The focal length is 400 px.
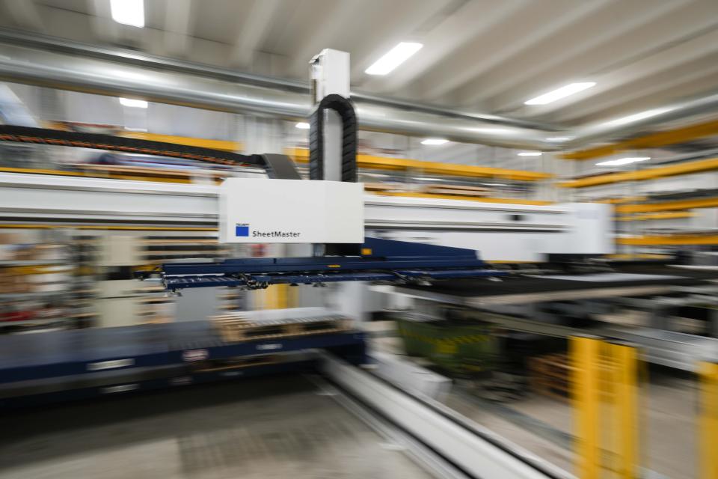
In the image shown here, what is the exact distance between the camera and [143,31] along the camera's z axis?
4.55 metres

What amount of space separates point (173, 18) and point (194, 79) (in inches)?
25.0

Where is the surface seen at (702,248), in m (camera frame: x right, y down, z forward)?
(4.73, 0.12, 5.54)

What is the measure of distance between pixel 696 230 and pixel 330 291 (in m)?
4.95

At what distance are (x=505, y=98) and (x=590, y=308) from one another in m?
4.03

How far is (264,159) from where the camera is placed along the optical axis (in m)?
2.73

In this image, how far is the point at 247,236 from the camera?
2162 millimetres

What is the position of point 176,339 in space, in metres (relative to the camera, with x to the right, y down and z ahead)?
(-1.35, 0.74, 2.99)

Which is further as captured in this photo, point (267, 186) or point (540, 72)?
point (540, 72)

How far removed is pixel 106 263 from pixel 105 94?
1847 mm

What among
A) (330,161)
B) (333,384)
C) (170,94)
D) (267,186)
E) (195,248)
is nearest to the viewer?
(267,186)

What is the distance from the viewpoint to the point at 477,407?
9.58ft

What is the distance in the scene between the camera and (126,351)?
8.73 ft

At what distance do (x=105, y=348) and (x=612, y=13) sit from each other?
5598 mm

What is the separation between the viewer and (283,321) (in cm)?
317

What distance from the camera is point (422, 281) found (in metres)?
2.70

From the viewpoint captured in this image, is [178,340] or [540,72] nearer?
[178,340]

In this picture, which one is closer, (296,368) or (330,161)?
(330,161)

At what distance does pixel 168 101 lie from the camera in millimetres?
4367

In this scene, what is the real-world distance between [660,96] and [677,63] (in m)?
1.46

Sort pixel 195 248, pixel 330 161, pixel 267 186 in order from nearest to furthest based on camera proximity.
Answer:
pixel 267 186 → pixel 330 161 → pixel 195 248

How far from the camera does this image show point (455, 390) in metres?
3.16

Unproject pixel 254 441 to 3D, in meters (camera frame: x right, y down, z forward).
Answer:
(-0.65, 1.26, 2.52)
